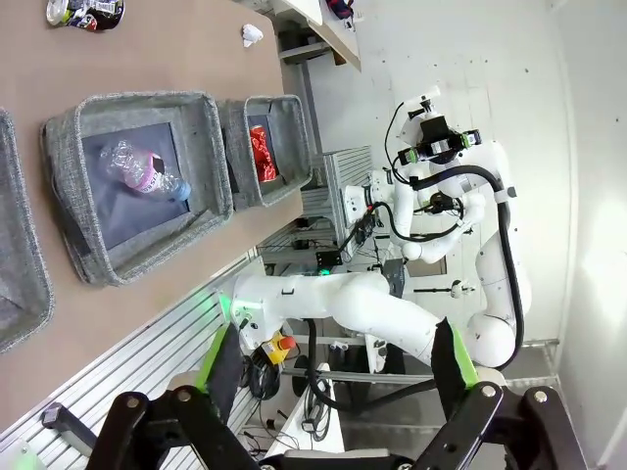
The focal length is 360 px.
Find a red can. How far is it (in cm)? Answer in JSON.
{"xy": [265, 152], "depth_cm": 74.8}
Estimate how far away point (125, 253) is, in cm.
45.2
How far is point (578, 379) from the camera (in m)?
2.81
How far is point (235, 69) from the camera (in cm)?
73.4
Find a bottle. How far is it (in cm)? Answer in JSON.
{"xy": [142, 171], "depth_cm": 43.1}
